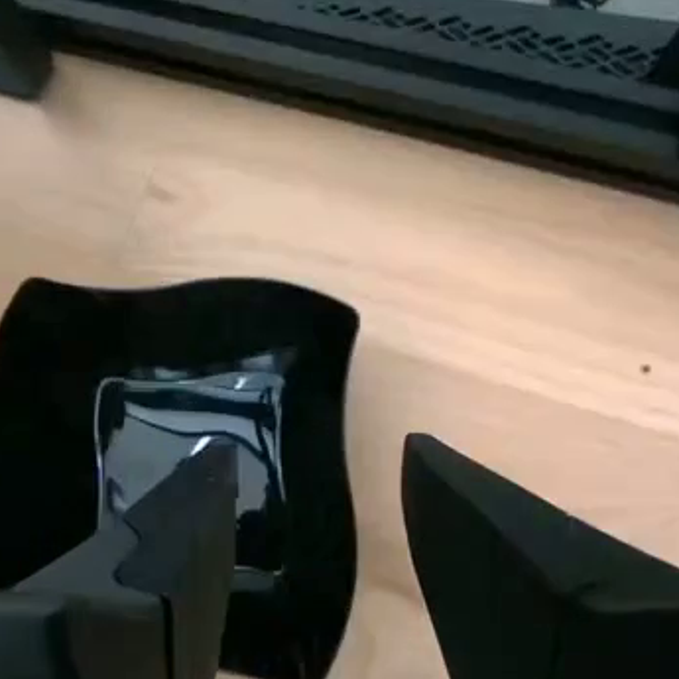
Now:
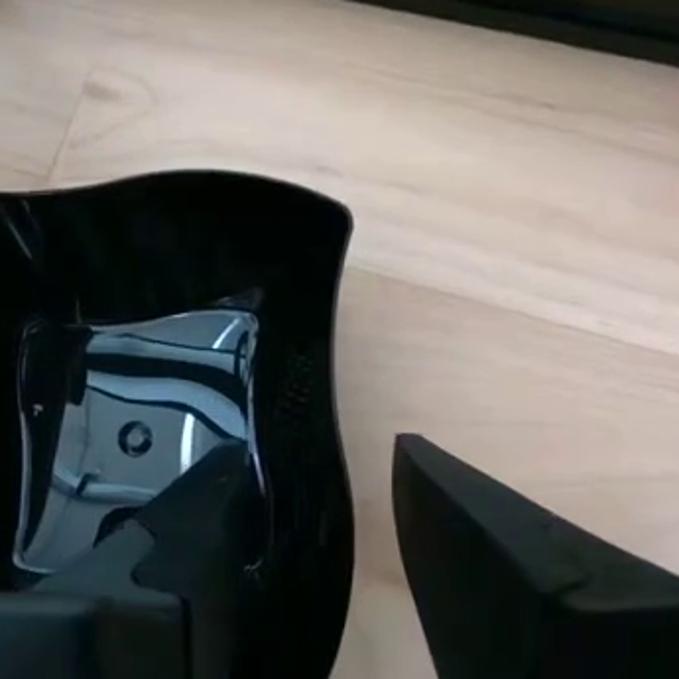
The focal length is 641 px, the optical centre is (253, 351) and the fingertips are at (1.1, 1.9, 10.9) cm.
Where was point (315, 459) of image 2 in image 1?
[332, 495]
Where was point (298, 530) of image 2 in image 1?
[320, 548]
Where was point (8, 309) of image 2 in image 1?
[94, 368]
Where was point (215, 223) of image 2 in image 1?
[259, 314]
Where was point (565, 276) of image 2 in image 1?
[523, 352]
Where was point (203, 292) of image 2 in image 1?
[244, 358]
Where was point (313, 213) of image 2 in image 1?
[333, 313]
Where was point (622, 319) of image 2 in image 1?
[566, 387]
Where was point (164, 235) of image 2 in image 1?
[217, 319]
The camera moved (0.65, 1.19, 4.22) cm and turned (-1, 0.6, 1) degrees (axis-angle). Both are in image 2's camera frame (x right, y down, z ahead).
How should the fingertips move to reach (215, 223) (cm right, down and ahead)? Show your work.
In image 1: (259, 314)
Lens distortion: small
With the camera's turn undone = (259, 314) rotated by (1, -0.6, -1) degrees = (252, 303)
Shift in y = 303 - 223 = 80 px
Pixels from centre = 303 - 351 = -48 px
Depth = (focal length × move down - pixels from centre × move ahead) / shift = (641 × 1.19 - (-48) × 4.22) / 80 = (762.79 - (-202.56)) / 80 = 965.35 / 80 = 12.1 cm
Right of the camera = (x - centre x) × depth / focal length = (215 - 253) × 12.1 / 641 = -0.7 cm
Down from the camera = (y - centre y) × depth / focal length = (223 - 351) × 12.1 / 641 = -2.4 cm
From the fingertips = (right, down, depth) - fingertips = (-0.7, -2.4, 12.1) - (1.1, 1.9, 10.9) = (-1.8, -4.3, 1.2) cm
Would closing now pinch that exact spot? no
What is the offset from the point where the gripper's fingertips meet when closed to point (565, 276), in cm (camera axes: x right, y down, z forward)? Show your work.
In image 1: (523, 352)
Lens distortion: small
With the camera's turn undone = (523, 352) rotated by (1, -0.6, -1) degrees = (515, 336)
Shift in y = 336 - 276 = 60 px
Pixels from centre = 336 - 351 = -15 px
Depth = (focal length × move down - pixels from centre × move ahead) / shift = (641 × 1.19 - (-15) × 4.22) / 60 = (762.79 - (-63.3)) / 60 = 826.09 / 60 = 13.8 cm
Right of the camera = (x - centre x) × depth / focal length = (565 - 253) × 13.8 / 641 = 6.7 cm
Down from the camera = (y - centre y) × depth / focal length = (276 - 351) × 13.8 / 641 = -1.6 cm
From the fingertips = (right, down, depth) - fingertips = (6.7, -1.6, 13.8) - (1.1, 1.9, 10.9) = (5.6, -3.5, 2.9) cm
Would closing now pinch that exact spot? no
